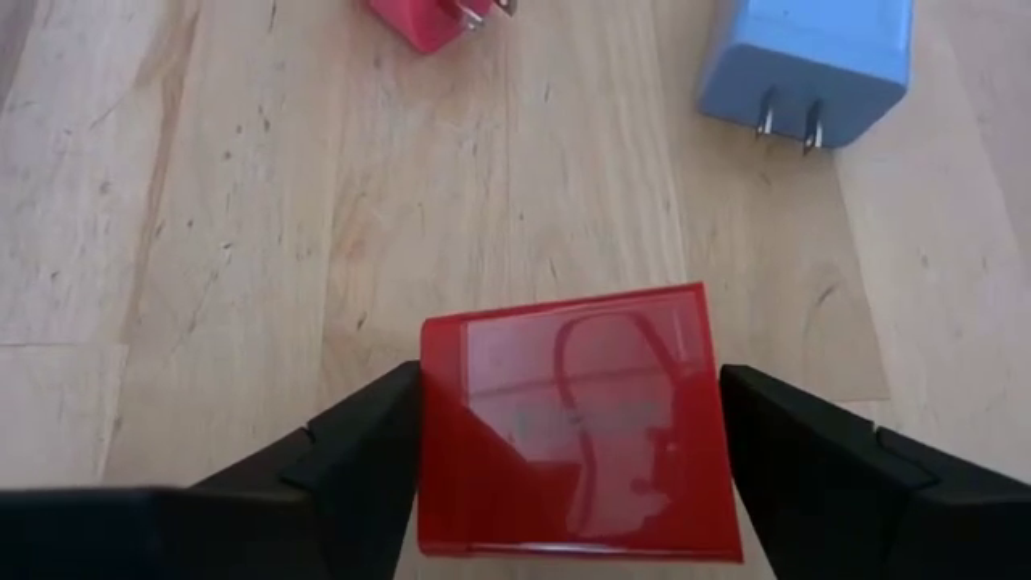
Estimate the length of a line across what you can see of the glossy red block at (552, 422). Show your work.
Physical size ≈ 5.1 cm
Edges: (422, 422), (724, 422)
Size in the image = 724 - 422 = 302 px
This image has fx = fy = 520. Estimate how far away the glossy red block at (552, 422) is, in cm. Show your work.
Distance = focal length × physical size / size in the image = 520 × 5.1 / 302 = 8.8 cm
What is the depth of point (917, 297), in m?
0.136
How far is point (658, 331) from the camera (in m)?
0.088
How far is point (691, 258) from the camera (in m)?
0.137
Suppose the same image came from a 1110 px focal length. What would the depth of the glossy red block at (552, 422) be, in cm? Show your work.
Distance = focal length × physical size / size in the image = 1110 × 5.1 / 302 = 18.7 cm
